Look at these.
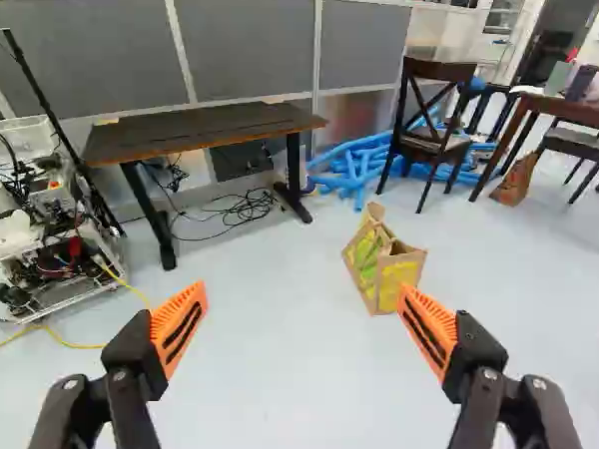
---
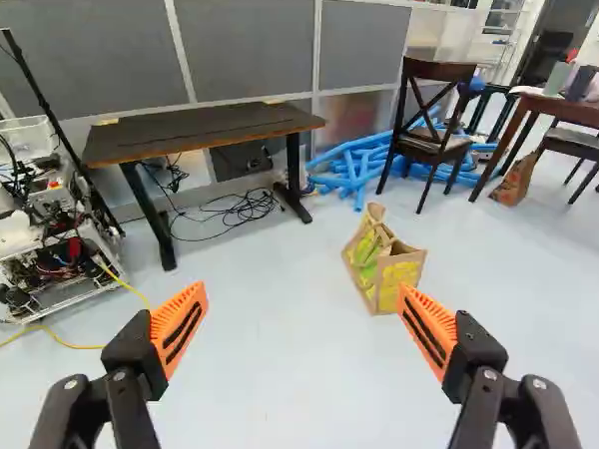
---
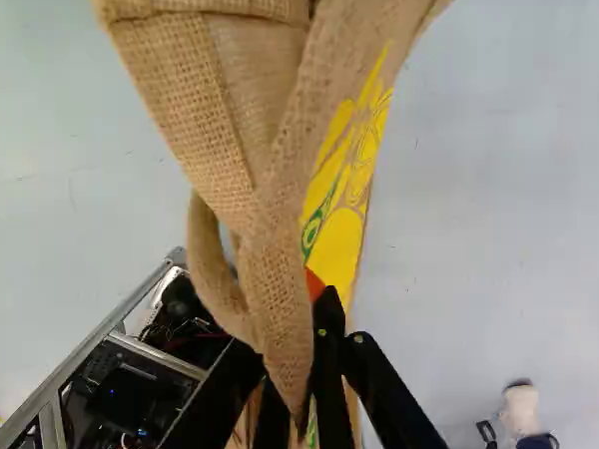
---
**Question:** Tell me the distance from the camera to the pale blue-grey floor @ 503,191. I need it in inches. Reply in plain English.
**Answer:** The depth of the pale blue-grey floor @ 503,191 is 22.3 inches.

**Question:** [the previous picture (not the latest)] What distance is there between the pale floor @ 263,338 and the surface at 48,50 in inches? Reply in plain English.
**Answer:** Measured in 3D, the distance from the pale floor @ 263,338 to the surface at 48,50 is 63.8 inches.

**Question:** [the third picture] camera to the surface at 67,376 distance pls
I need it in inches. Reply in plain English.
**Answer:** The surface at 67,376 lies at roughly 11.3 inches from the camera.

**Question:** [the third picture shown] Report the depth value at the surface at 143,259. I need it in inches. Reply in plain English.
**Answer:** The camera sees the surface at 143,259 at a depth of 26.5 inches.

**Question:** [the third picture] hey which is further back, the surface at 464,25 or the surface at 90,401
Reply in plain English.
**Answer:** Between the surface at 464,25 and the surface at 90,401, the more distant from the lens is the surface at 464,25.

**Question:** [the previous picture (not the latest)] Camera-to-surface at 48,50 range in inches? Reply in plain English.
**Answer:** From the lens, the surface at 48,50 is about 42.9 inches away.

